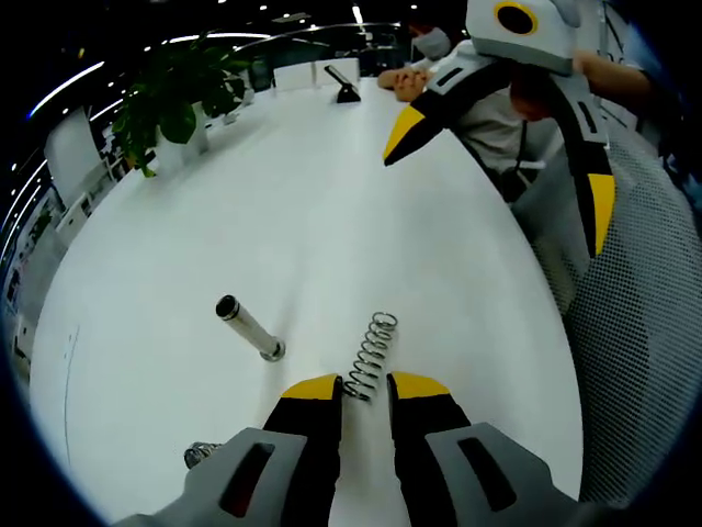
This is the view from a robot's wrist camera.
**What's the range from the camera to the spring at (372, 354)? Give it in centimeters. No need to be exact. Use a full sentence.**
From where the picture was taken, the spring at (372, 354) is about 13 cm away.

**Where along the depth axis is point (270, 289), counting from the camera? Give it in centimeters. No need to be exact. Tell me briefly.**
By my estimate, point (270, 289) is 17 cm from the camera.

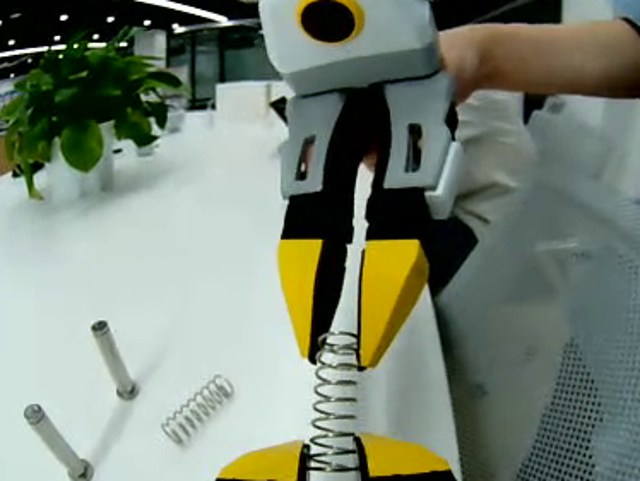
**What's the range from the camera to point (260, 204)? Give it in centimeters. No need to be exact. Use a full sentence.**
From where the picture was taken, point (260, 204) is about 52 cm away.

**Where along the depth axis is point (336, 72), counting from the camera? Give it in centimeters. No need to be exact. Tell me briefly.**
By my estimate, point (336, 72) is 16 cm from the camera.

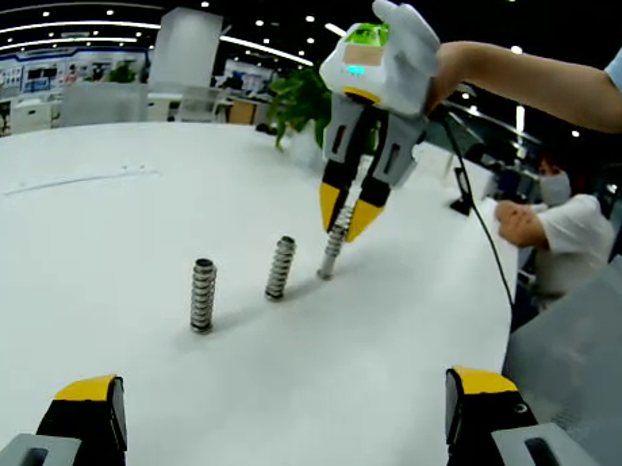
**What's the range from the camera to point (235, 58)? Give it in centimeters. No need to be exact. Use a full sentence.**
From where the picture was taken, point (235, 58) is about 534 cm away.

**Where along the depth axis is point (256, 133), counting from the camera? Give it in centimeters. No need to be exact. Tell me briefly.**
By my estimate, point (256, 133) is 108 cm from the camera.

